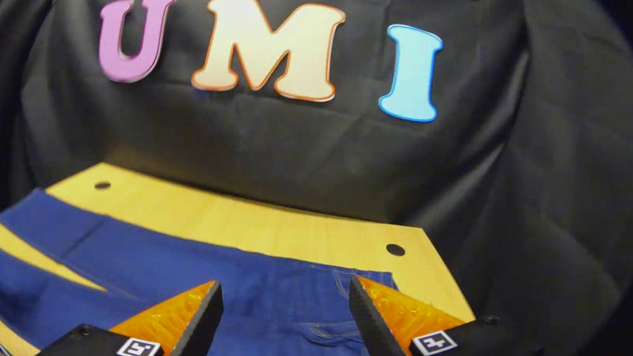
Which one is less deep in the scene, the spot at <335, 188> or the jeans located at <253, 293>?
the jeans located at <253, 293>
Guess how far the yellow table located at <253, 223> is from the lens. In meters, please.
0.574 metres
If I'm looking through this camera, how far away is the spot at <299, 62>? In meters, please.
0.532 metres
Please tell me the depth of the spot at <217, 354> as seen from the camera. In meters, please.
0.235 metres
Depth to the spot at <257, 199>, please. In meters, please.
0.685 metres
